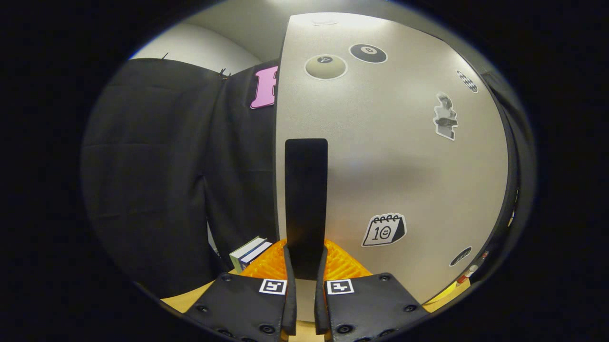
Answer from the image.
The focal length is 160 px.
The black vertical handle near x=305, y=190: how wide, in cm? 3.1 centimetres
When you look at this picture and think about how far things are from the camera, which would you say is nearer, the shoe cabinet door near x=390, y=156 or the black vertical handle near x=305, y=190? the black vertical handle
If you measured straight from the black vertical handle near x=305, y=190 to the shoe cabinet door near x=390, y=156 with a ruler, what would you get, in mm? 93 millimetres
